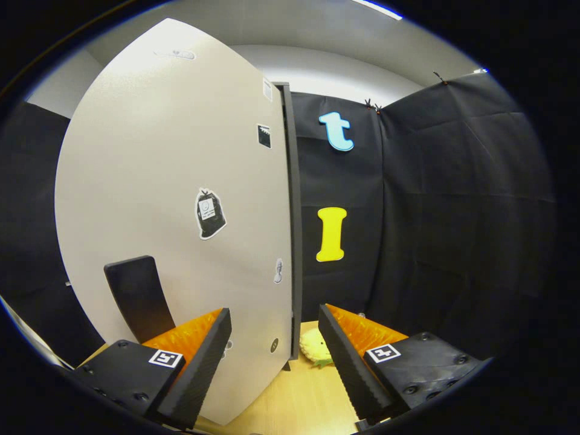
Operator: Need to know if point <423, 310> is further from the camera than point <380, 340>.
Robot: Yes.
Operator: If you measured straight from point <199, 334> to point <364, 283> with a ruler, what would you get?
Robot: Roughly 1.100 m.
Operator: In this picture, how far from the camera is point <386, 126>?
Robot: It's roughly 0.922 m from the lens.
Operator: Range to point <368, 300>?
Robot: I'd estimate 1.037 m.
